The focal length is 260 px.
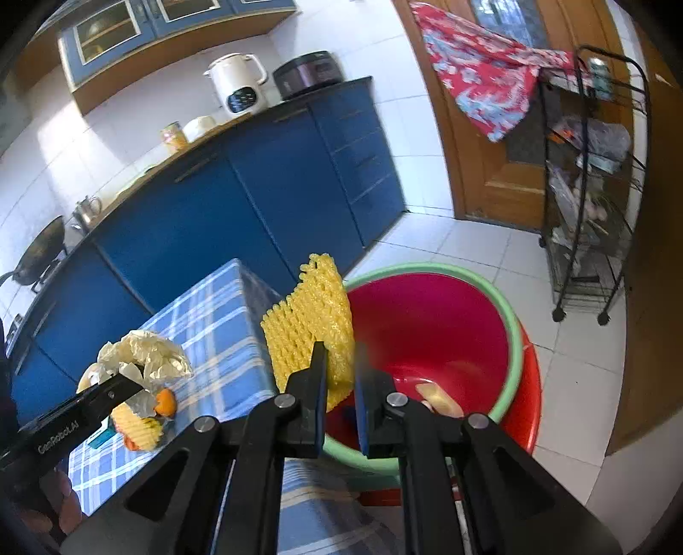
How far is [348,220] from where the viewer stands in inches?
44.55

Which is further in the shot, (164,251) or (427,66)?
(427,66)

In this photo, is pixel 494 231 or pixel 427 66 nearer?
pixel 427 66

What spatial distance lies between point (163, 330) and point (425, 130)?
48.11 inches

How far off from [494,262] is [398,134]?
2.454ft

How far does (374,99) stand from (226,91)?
0.687 m

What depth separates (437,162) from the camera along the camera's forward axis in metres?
1.093

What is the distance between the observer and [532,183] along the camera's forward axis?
82.8 cm

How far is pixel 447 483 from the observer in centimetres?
4.3

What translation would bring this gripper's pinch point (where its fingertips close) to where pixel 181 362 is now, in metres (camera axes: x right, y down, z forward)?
(-0.114, 0.020, 0.027)

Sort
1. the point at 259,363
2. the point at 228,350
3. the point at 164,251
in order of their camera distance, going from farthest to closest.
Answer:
the point at 164,251, the point at 228,350, the point at 259,363

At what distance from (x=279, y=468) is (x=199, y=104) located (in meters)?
1.435

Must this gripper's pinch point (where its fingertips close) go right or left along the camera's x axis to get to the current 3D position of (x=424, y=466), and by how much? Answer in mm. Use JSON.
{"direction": "right", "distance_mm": 19}

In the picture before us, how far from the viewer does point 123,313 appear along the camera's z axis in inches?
22.37

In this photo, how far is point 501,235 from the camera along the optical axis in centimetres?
104.1

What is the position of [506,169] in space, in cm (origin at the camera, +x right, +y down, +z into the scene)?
(71.3, -48.4, 87.5)

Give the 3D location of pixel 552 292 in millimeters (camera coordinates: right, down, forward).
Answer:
(784, 37, 733)

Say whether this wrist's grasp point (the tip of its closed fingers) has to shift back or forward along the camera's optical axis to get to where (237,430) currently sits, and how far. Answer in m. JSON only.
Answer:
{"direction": "back", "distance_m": 0.062}

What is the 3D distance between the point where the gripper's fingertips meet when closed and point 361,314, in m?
0.235

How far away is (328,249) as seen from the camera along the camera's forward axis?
1094mm

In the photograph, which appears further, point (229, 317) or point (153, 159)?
point (153, 159)

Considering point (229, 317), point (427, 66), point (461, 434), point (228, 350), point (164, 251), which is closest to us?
point (461, 434)

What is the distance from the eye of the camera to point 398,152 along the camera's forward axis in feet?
3.888

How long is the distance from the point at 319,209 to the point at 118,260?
744 mm

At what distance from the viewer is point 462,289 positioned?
11.63 inches

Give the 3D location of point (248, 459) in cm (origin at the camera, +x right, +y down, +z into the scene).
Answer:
(-2.2, 4.3, 5.0)

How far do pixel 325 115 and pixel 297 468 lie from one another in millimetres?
1079
